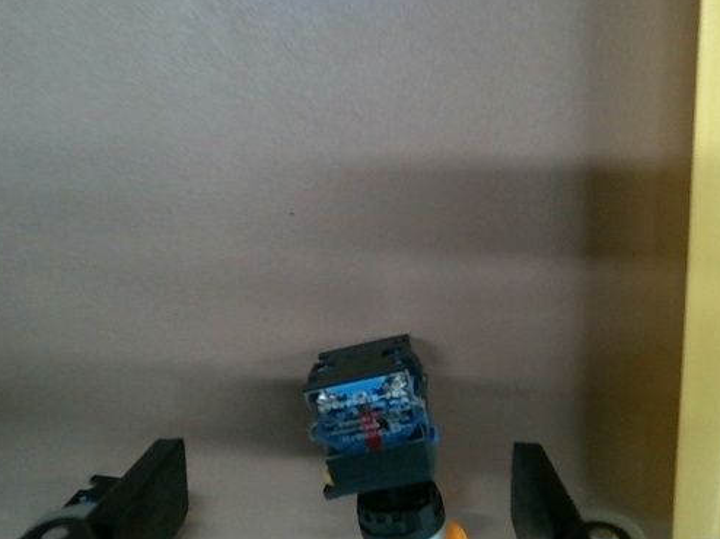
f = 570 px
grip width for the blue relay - 3.6 centimetres.
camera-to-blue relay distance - 17.3 centimetres.
